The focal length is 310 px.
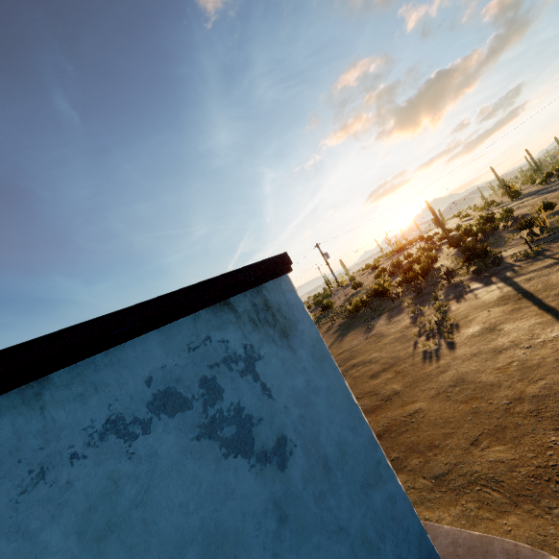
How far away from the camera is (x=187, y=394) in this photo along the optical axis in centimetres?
273

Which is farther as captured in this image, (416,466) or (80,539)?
(416,466)

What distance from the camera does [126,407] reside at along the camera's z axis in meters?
2.42

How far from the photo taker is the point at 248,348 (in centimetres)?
325

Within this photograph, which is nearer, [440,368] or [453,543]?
[453,543]

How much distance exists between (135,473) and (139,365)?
778 mm

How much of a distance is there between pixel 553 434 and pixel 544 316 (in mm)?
6449

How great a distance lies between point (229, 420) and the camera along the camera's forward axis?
2.85 meters

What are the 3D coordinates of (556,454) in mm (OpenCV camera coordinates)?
(4757, 3023, 5351)

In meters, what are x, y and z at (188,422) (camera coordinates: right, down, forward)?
(-0.78, 1.22, 2.64)

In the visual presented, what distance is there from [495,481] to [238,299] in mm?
5838

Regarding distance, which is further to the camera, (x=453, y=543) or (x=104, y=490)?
(x=453, y=543)

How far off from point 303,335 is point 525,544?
4.39 metres

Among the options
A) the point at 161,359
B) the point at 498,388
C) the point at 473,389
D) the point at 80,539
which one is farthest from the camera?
the point at 473,389

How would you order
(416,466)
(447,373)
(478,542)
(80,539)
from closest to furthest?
1. (80,539)
2. (478,542)
3. (416,466)
4. (447,373)

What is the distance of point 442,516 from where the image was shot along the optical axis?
17.9 feet

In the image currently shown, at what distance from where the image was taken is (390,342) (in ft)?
55.6

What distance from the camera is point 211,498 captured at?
253cm

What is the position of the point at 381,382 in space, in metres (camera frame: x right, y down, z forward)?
(4.06, 4.13, 12.31)

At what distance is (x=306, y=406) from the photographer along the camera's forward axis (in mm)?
3390

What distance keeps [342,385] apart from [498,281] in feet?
57.8

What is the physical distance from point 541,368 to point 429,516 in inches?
196

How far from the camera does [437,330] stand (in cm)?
1480
